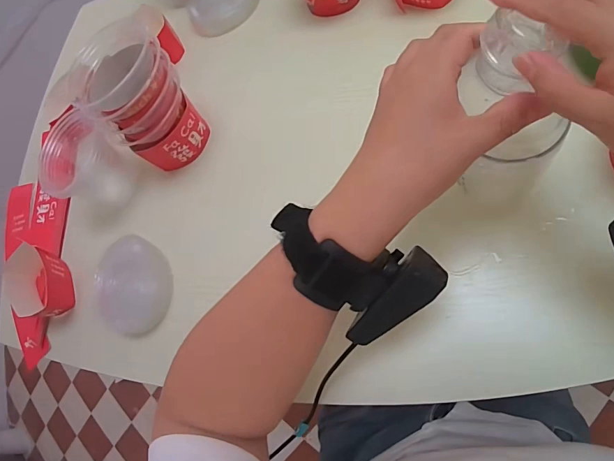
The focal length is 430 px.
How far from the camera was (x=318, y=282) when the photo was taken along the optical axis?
231mm

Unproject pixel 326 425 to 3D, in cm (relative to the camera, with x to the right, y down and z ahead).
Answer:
(1.5, 24.8, 51.0)

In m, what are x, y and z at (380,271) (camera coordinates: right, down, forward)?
(0.042, 0.024, 0.245)

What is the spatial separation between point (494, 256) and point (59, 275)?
47.3 cm

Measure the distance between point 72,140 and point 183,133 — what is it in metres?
0.159

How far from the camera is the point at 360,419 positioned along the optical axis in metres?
0.480

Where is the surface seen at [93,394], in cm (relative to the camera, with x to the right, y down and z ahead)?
(-76.6, 57.8, 128.9)

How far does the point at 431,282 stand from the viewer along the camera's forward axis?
9.65 inches

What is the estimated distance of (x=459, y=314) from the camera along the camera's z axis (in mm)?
349

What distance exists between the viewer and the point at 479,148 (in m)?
0.205

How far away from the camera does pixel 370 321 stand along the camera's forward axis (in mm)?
264

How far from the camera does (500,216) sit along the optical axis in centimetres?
34.3

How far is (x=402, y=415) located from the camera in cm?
47.7

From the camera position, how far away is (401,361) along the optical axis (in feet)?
1.181
